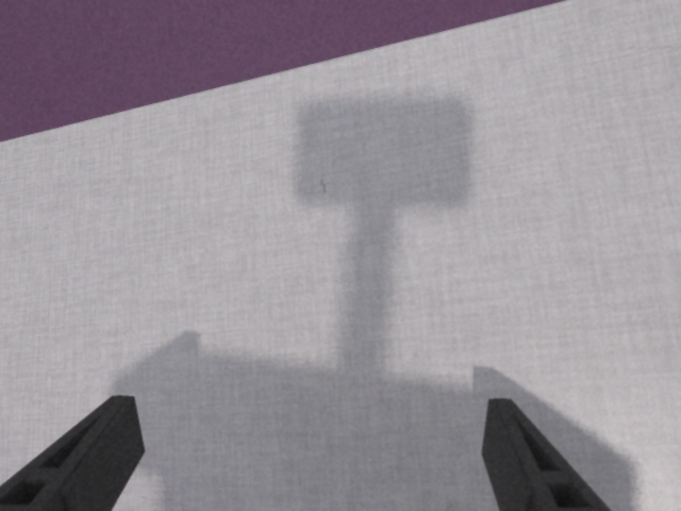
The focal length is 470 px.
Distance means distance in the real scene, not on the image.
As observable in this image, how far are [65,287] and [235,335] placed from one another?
0.252 ft

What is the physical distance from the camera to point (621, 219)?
12.8 centimetres

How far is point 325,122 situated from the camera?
6.40 inches

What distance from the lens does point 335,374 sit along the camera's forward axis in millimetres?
147

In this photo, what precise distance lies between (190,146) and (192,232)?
33 mm

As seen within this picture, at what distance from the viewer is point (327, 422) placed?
14.6cm

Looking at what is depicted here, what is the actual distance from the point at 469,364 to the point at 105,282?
135 mm

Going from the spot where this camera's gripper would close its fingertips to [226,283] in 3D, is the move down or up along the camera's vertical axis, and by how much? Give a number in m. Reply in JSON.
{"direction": "up", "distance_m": 0.033}

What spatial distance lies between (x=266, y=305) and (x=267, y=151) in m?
0.054

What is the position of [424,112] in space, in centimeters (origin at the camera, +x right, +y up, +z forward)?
(2.7, 4.7, 15.2)

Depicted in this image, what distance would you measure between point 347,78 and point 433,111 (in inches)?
1.32

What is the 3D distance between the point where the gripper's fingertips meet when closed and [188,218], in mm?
92

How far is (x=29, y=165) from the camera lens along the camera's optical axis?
203 mm

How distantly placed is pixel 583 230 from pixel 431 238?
4.3 centimetres

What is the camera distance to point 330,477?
0.143 m

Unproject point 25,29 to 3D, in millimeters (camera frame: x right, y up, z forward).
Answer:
(-863, 620, 1332)

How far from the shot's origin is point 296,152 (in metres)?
0.164

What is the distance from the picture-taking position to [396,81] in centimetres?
15.7

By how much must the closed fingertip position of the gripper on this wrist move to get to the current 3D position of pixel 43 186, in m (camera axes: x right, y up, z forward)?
(-0.115, 0.071, 0.080)

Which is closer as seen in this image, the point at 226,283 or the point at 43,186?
the point at 226,283

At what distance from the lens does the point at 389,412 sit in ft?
0.460

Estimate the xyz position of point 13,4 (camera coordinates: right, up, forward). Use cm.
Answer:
(-91.5, 70.2, 136.3)
